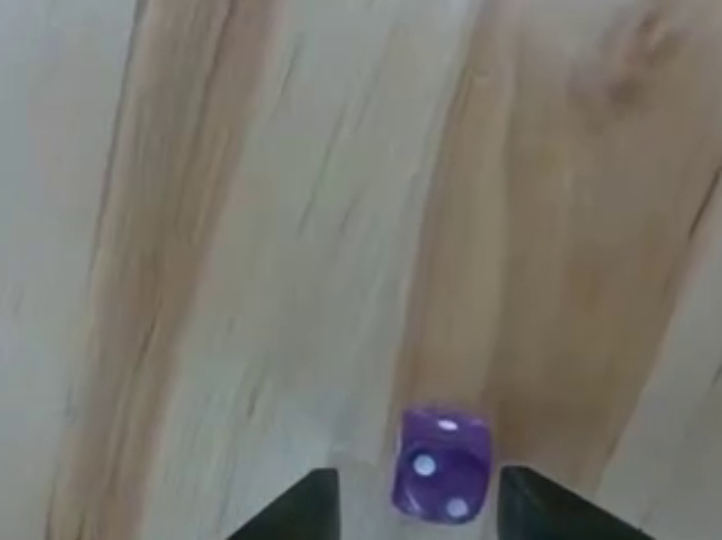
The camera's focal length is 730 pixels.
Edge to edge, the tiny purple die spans 1.4 cm.
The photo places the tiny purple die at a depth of 10.9 cm.
